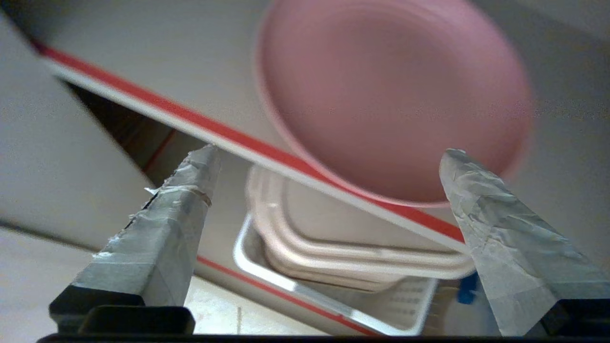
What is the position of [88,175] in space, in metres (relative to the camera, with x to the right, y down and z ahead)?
(-0.199, 0.000, 0.281)

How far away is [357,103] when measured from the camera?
21.7cm

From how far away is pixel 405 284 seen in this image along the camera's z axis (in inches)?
18.42

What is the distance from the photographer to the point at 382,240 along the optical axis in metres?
0.290

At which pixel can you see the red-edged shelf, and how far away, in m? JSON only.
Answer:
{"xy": [228, 135], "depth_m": 0.198}

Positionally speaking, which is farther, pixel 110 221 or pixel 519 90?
pixel 110 221

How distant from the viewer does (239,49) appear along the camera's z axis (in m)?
0.217

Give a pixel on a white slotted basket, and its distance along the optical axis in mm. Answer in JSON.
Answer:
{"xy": [381, 323], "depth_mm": 382}

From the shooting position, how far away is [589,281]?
0.234 ft

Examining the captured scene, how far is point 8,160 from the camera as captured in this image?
0.195m

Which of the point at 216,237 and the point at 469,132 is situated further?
the point at 216,237

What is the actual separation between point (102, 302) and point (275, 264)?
332 millimetres

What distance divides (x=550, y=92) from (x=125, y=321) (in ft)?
1.098

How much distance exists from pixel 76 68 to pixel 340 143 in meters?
0.173

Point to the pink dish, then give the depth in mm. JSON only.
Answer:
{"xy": [395, 95], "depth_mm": 227}

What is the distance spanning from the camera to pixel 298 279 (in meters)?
0.391

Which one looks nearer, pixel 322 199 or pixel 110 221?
pixel 322 199

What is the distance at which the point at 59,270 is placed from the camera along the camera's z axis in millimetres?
295

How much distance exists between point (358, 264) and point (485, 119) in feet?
0.520

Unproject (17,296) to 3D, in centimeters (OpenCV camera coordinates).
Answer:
(-24.4, 10.1, 25.8)
